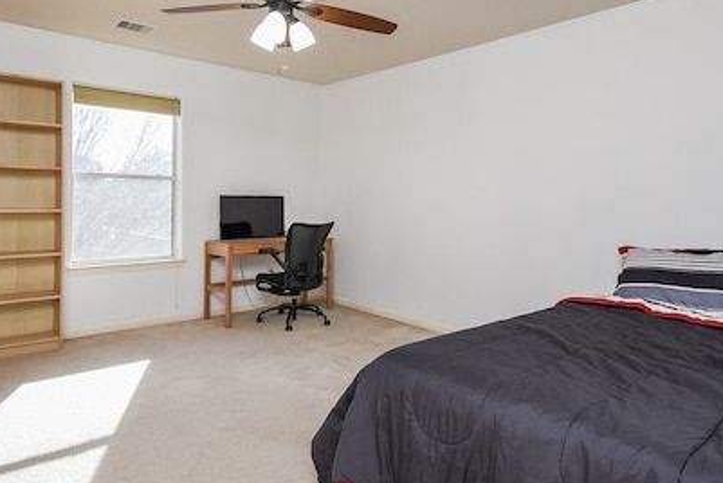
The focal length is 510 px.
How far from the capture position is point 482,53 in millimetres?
4182

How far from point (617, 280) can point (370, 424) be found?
2.07 metres

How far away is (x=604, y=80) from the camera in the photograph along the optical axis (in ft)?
11.4

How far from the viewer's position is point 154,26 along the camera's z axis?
3817 mm

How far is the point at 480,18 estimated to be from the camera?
3583mm

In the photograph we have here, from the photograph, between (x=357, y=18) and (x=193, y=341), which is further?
(x=193, y=341)

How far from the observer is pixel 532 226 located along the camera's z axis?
3926 mm

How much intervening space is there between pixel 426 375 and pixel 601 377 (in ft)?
1.88

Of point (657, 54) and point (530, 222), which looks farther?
point (530, 222)

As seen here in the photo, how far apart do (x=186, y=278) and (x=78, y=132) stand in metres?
1.62

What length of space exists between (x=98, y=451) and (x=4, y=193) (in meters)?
2.49

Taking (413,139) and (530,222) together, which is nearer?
(530,222)

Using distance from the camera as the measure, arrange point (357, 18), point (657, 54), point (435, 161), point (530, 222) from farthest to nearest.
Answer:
point (435, 161) → point (530, 222) → point (657, 54) → point (357, 18)

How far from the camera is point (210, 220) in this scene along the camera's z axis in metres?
5.06

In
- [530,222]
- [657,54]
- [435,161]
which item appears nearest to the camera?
[657,54]

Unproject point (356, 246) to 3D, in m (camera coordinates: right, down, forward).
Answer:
(-0.06, 0.04, 5.52)

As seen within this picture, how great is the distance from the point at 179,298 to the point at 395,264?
6.90 ft

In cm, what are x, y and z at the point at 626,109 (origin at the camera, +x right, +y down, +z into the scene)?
(176, -89, 338)

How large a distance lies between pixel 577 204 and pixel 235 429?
269 cm

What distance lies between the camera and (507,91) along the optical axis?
159 inches

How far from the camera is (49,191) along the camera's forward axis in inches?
163

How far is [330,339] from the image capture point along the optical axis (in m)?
4.40

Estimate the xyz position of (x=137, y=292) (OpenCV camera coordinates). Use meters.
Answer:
(-2.03, 0.45, 4.66)
